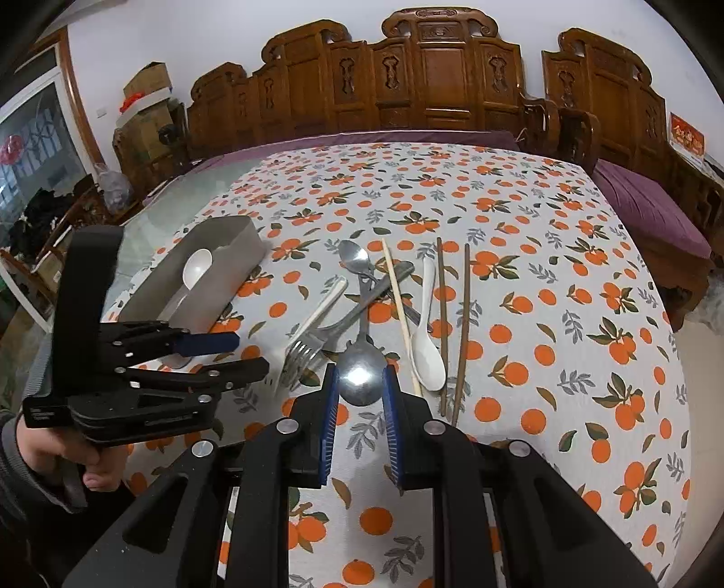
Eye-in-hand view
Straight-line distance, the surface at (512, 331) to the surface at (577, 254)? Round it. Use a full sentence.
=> The segment joining the surface at (512, 331) and the surface at (577, 254) has a length of 7 in.
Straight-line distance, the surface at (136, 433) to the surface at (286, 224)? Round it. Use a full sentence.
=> The segment joining the surface at (136, 433) and the surface at (286, 224) has a length of 14 in.
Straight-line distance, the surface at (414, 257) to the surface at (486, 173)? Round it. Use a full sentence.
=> The segment joining the surface at (414, 257) and the surface at (486, 173) has a length of 11 in.
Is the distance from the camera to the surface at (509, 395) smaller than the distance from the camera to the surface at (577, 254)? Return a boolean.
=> True
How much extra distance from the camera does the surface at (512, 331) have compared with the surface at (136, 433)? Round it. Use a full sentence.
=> The range offset of the surface at (512, 331) beyond the surface at (136, 433) is 5 in.
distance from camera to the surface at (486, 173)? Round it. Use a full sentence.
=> The surface at (486, 173) is at a depth of 17 in.
